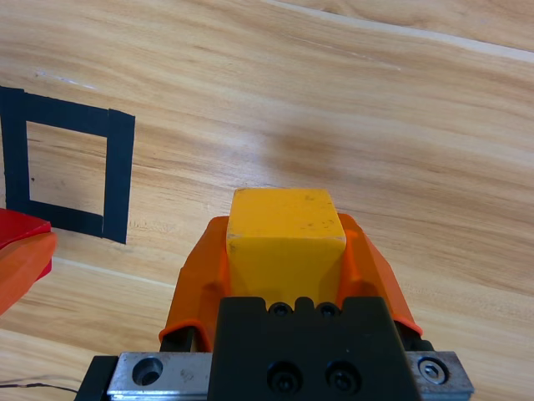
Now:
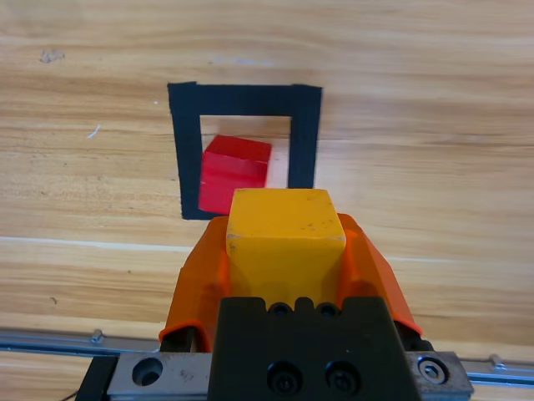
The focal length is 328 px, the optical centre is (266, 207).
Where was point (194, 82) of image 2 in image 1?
[22, 89]
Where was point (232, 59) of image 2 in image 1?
[56, 76]
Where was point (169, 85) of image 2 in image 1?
out of view
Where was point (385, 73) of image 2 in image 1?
[189, 114]
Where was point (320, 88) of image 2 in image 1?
[133, 117]
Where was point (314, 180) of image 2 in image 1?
[129, 201]
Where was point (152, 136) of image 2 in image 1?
out of view
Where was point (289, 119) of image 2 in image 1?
[106, 139]
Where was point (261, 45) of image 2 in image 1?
[82, 69]
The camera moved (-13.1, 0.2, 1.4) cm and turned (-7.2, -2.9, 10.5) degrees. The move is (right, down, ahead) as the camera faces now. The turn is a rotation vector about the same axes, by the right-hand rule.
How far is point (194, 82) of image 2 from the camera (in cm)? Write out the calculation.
Same point in image 1: (22, 89)
Lens distortion: small
Without the rotation = (22, 89) rotated by (7.2, 2.9, -10.5) degrees = (16, 92)
Shift in x = 16 - 194 = -178 px
Pixels from centre = 16 - 266 = -250 px
Depth = (focal length * move right - pixels from centre * move ahead) / shift = (328 * (-13.1) - (-250) * 1.4) / (-178) = (-4296.8 - (-350)) / (-178) = -3946.8 / (-178) = 22.2 cm
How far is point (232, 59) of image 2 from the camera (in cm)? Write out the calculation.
Same point in image 1: (56, 76)
Lens distortion: small
Without the rotation = (56, 76) rotated by (7.2, 2.9, -10.5) degrees = (44, 72)
Shift in x = 44 - 232 = -188 px
Pixels from centre = 44 - 266 = -222 px
Depth = (focal length * move right - pixels from centre * move ahead) / shift = (328 * (-13.1) - (-222) * 1.4) / (-188) = (-4296.8 - (-310.8)) / (-188) = -3986 / (-188) = 21.2 cm
